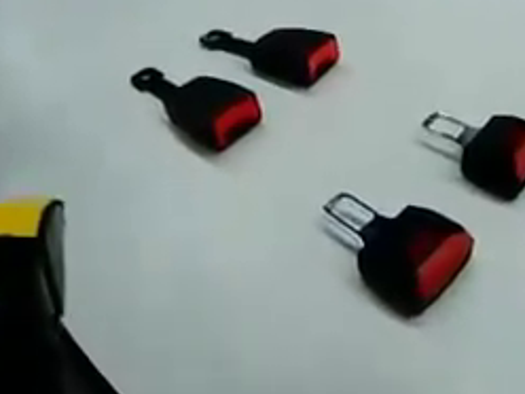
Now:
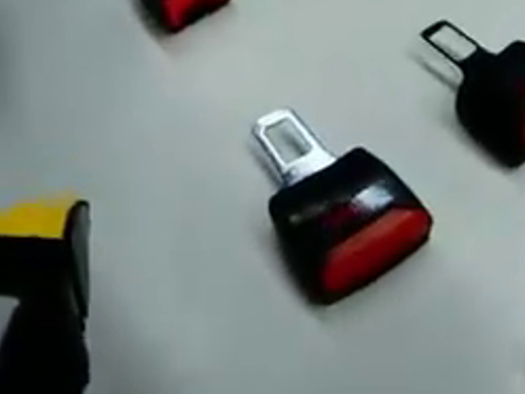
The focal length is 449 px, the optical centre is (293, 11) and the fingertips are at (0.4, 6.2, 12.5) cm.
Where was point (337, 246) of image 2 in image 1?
[420, 268]
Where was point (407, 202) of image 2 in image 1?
[457, 230]
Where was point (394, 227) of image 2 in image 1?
[452, 249]
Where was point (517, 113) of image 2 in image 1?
[509, 159]
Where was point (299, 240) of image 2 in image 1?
[384, 275]
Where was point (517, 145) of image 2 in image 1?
[513, 183]
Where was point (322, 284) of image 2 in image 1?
[416, 295]
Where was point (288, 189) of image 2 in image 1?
[371, 239]
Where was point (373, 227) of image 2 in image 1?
[439, 251]
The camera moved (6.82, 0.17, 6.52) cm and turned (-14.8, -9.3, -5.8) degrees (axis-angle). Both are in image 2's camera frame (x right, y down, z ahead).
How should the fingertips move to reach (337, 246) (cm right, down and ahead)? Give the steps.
Same point in image 1: (420, 268)
Lens distortion: too large to triangulate
Depth ≈ 13.6 cm
Right of the camera ≈ 1.5 cm
Down from the camera ≈ 7.9 cm
From the fingertips = (right, down, depth) - fingertips = (1.5, 7.9, 13.6) - (0.4, 6.2, 12.5) = (1.1, 1.7, 1.1) cm
Between the fingers? maybe
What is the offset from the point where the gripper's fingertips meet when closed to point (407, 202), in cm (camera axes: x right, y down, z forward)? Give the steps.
Same point in image 1: (457, 230)
Lens distortion: too large to triangulate
Depth ≈ 14.5 cm
Right of the camera ≈ 4.0 cm
Down from the camera ≈ 6.7 cm
From the fingertips = (right, down, depth) - fingertips = (4.0, 6.7, 14.5) - (0.4, 6.2, 12.5) = (3.6, 0.5, 2.0) cm
Between the fingers? no
